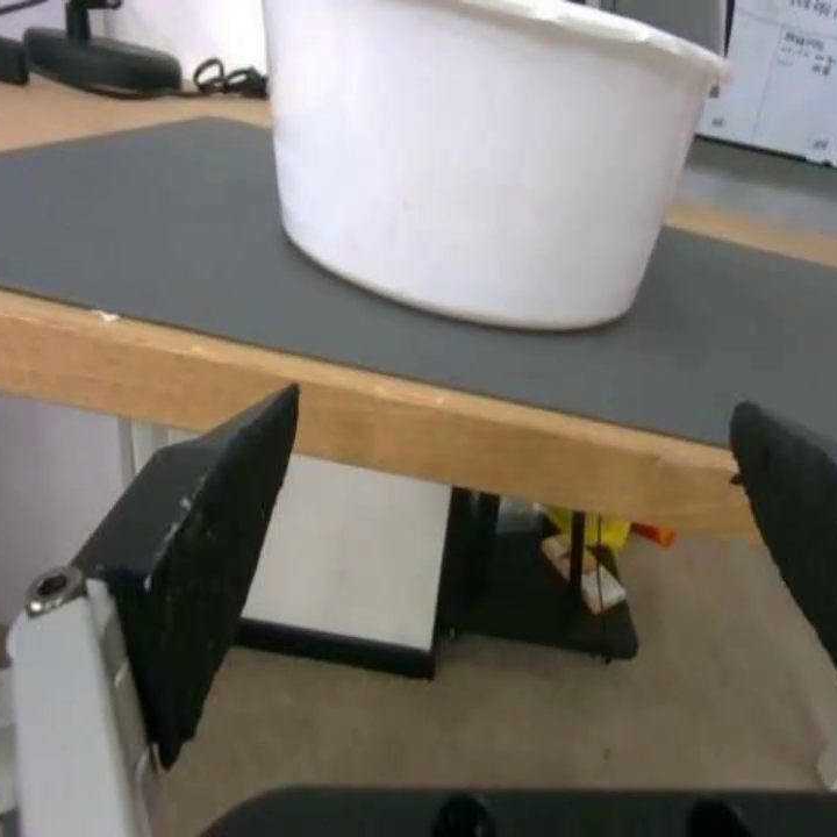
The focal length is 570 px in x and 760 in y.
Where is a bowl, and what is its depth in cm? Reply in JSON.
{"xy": [470, 176], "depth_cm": 21.5}
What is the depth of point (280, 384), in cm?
19.3
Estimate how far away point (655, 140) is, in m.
0.230
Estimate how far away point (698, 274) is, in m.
0.413
